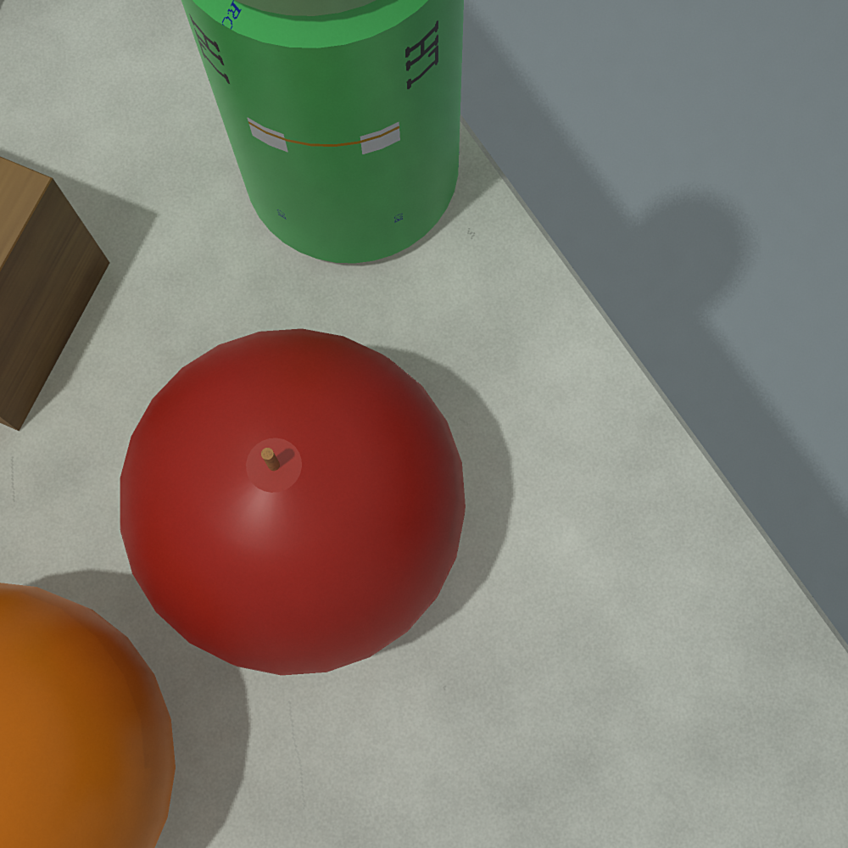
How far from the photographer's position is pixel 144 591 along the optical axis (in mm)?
281

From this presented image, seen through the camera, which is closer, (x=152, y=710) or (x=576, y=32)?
(x=152, y=710)

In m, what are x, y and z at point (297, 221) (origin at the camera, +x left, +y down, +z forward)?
(0.033, -0.053, 0.322)

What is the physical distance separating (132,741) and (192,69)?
0.20 meters

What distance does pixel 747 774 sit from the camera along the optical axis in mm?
312

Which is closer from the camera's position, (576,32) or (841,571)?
(841,571)

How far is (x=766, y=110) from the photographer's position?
1053 millimetres

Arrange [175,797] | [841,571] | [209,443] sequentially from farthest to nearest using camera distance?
[841,571]
[175,797]
[209,443]

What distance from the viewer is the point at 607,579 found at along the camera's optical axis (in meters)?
0.33

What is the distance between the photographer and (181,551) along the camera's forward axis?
0.26 metres

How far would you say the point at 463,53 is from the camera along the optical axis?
1071 mm

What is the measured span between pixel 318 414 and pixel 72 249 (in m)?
0.10

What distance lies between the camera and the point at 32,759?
24.4 centimetres

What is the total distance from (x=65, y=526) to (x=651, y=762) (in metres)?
0.17

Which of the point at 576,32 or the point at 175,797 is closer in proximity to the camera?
the point at 175,797

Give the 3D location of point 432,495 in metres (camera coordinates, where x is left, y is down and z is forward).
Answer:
(-0.002, 0.016, 0.269)

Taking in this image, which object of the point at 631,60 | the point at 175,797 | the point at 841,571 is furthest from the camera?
the point at 631,60

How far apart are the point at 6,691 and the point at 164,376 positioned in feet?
0.38

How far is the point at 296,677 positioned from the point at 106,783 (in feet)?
0.25

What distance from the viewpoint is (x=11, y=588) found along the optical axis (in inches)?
10.89

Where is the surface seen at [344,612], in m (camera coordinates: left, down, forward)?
(0.017, 0.040, 0.262)

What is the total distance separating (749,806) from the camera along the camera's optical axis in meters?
0.31
